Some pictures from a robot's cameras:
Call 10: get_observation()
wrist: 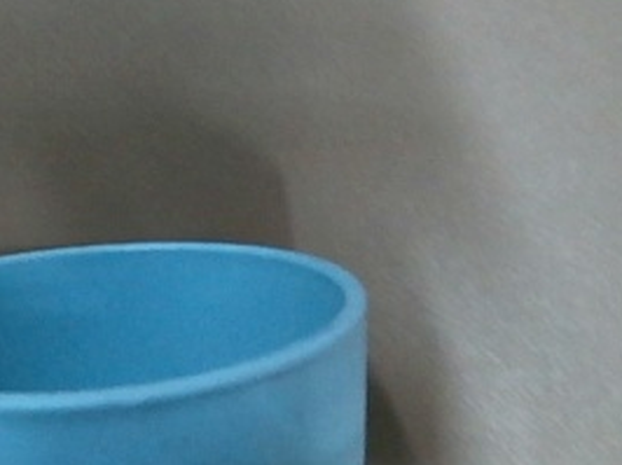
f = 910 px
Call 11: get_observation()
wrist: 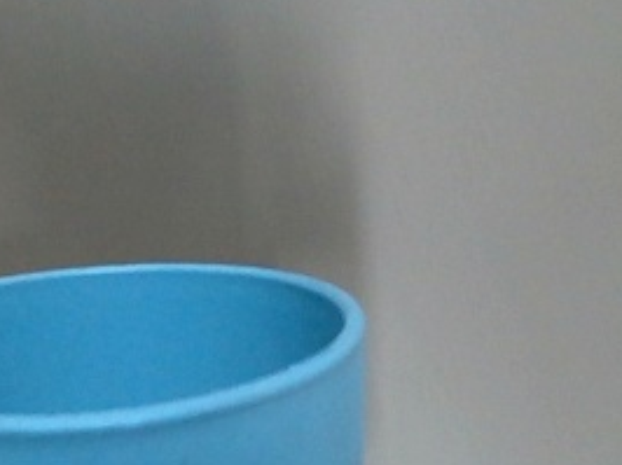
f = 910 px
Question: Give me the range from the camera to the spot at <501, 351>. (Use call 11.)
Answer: Roughly 23.6 cm from the viewpoint.

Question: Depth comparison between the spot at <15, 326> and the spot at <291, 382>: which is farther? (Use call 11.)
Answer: the spot at <15, 326>

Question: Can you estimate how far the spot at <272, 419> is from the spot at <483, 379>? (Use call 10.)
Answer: I get 6.8 cm.

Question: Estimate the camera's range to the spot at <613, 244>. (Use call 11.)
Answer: That's 23.9 cm.

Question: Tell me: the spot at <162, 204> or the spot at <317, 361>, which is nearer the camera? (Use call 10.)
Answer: Pretty sure it's the spot at <317, 361>.

